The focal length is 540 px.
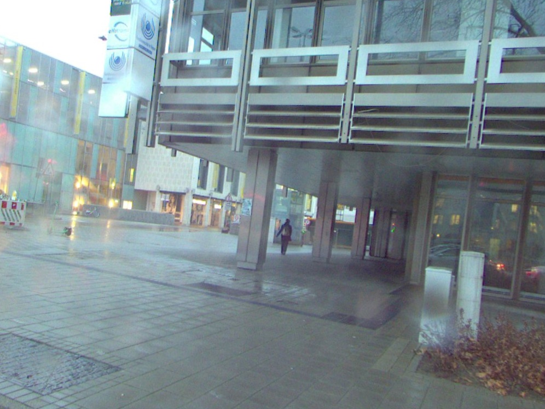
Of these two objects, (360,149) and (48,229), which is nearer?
(360,149)

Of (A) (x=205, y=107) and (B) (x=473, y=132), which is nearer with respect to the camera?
(B) (x=473, y=132)

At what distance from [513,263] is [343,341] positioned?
30.5 ft

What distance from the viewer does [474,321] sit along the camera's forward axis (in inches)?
303

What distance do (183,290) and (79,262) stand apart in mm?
3223

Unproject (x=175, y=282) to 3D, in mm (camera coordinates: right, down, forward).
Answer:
(-1912, 1475, 10476)

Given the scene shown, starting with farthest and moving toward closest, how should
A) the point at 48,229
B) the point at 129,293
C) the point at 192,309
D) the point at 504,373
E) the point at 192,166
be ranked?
the point at 192,166 → the point at 48,229 → the point at 129,293 → the point at 192,309 → the point at 504,373

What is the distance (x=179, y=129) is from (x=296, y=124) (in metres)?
3.67

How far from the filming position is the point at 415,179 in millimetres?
17894

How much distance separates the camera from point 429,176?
51.5ft

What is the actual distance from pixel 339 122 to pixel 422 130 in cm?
229

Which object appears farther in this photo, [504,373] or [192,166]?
[192,166]

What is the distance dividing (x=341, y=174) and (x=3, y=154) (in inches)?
476

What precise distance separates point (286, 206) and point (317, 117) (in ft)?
102

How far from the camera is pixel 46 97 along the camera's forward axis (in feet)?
201

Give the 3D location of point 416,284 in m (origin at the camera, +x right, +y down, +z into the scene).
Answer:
(3.86, 2.12, 15.56)

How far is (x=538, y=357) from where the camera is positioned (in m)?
6.88

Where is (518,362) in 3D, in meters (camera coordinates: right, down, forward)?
(2.94, 1.85, 7.06)

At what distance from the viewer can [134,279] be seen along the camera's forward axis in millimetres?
9873

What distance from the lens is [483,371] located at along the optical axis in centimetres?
671

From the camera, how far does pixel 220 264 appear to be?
1487 centimetres

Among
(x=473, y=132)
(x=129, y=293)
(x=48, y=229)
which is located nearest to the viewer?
(x=129, y=293)

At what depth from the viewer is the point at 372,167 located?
625 inches
